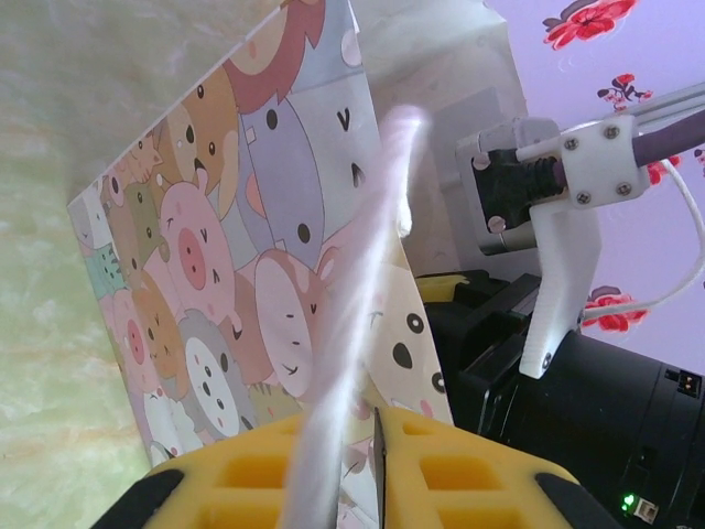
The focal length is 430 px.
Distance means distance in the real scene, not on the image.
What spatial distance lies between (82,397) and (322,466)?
0.279 m

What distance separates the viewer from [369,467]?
0.459 feet

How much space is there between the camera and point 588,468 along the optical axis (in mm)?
124

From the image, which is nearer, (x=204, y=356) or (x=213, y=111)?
(x=213, y=111)

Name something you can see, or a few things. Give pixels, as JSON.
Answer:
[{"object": "pale handle cord", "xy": [364, 276]}]

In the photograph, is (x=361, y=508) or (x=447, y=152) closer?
(x=361, y=508)

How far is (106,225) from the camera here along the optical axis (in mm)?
254

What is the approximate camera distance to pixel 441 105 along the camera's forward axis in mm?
210

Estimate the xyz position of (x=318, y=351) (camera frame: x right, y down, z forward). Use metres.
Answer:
(-0.011, 0.028, 0.142)

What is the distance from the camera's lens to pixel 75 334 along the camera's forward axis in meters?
0.282

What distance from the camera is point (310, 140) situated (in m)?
0.129

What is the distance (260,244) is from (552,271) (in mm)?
96

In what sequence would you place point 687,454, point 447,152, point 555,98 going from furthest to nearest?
point 555,98, point 447,152, point 687,454

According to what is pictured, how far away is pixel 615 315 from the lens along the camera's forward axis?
790 mm

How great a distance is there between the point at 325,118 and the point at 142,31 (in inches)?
12.46

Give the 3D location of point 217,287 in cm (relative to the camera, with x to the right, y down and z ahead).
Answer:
(-5.6, 1.0, 18.0)

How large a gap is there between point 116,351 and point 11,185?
0.404ft

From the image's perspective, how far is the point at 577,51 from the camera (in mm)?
683
